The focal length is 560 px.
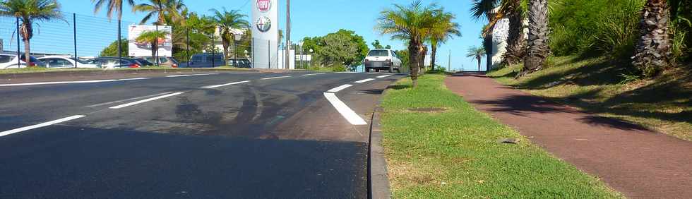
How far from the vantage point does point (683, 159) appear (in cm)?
523

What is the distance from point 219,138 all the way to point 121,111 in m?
3.19

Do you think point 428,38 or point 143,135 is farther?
point 428,38

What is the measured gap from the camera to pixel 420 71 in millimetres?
16531

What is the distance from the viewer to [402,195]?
13.2 ft

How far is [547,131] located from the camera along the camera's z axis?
23.3ft

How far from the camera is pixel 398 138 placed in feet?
21.1

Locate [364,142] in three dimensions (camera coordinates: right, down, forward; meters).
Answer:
(0.23, 0.53, 6.84)

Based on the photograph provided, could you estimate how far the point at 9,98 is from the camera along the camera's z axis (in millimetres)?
10648

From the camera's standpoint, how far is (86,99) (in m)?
10.9

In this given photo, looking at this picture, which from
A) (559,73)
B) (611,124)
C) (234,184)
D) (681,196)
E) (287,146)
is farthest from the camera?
(559,73)

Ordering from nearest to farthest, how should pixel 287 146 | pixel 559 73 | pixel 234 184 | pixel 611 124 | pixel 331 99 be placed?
pixel 234 184 → pixel 287 146 → pixel 611 124 → pixel 331 99 → pixel 559 73

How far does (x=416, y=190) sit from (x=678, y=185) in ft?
6.56

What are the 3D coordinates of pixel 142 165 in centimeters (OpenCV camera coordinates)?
(-195, 63, 533)

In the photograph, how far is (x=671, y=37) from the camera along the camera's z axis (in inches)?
482

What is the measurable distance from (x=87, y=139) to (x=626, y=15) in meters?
14.0

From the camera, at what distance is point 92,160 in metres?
5.45

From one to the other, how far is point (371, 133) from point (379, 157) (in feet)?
5.61

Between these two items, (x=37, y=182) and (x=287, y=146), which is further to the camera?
(x=287, y=146)

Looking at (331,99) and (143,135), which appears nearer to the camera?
(143,135)

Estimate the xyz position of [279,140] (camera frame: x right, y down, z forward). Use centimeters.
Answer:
(-82, 51, 693)

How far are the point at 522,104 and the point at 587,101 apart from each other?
5.45ft

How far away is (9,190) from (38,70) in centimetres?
1639
